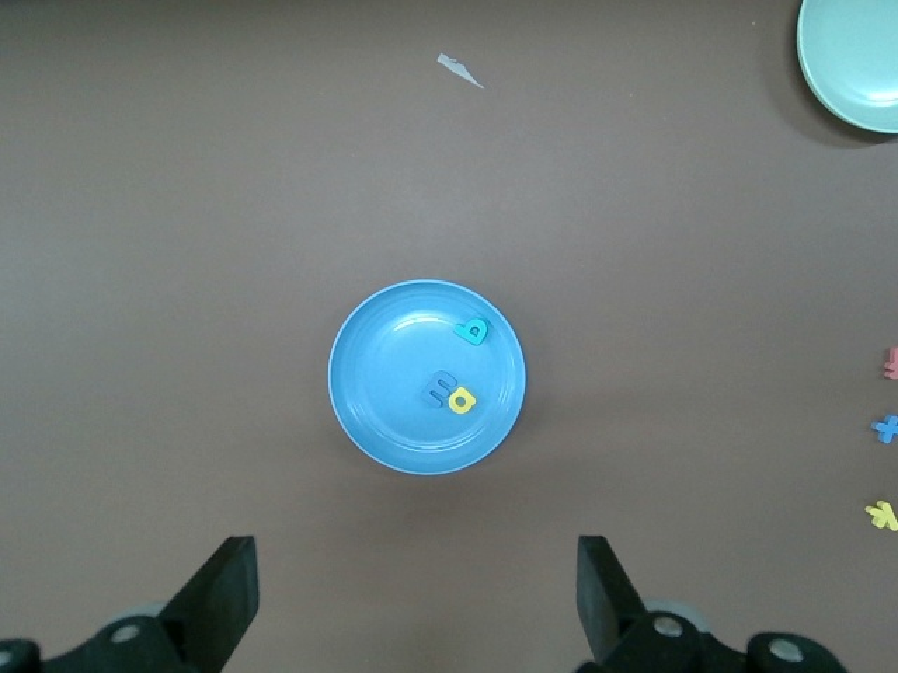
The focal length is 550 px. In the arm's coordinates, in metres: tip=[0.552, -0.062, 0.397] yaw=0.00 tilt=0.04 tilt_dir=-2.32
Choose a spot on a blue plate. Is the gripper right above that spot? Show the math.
Blue plate: pixel (425, 372)
Spot straight below the gripper: (453, 358)
Error right in the image: about -0.028 m
Error up in the image: about -0.014 m
Image right, in the arm's axes = (cos(yaw), sin(yaw)) = (cos(0.00), sin(0.00)) = (1.000, 0.000)
Image up, in the arm's axes = (-sin(yaw), cos(yaw)) = (0.000, 1.000)
Move = error right * image right + error up * image up = -0.028 * (1.000, 0.000) + (-0.014) * (0.000, 1.000) = (-0.028, -0.014) m
Goal = tip + move = (0.552, -0.062) + (-0.028, -0.014) = (0.524, -0.076) m
Length of the move = sqrt((-0.028)^2 + (-0.014)^2) = 0.031 m
Lined up (within 0.02 m)? 0.031 >= 0.02, so no
